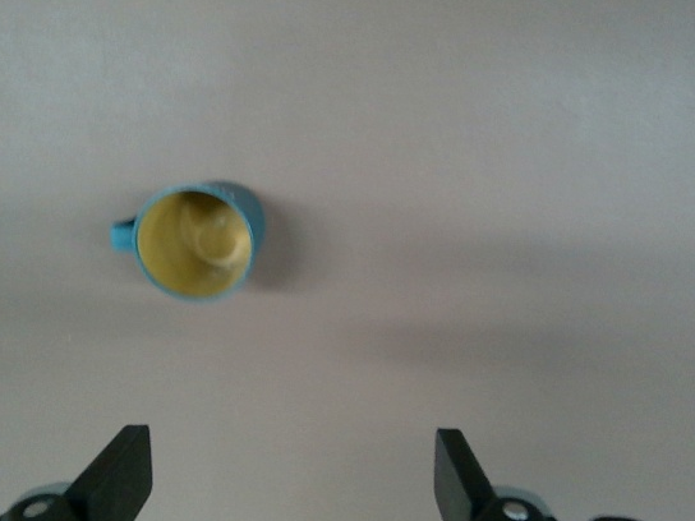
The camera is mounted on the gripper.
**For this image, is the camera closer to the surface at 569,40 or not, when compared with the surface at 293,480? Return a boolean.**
true

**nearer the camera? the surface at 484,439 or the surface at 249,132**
The surface at 249,132, by the look of it.

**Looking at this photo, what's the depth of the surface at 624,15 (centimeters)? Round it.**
It's roughly 40 centimeters from the lens.

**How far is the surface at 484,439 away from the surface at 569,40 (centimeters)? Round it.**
37 centimeters or so.

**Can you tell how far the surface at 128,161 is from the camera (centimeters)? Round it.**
Its depth is about 41 centimeters.

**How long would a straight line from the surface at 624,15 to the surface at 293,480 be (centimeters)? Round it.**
Looks like 51 centimeters.

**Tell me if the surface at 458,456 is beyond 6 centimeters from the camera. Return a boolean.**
true

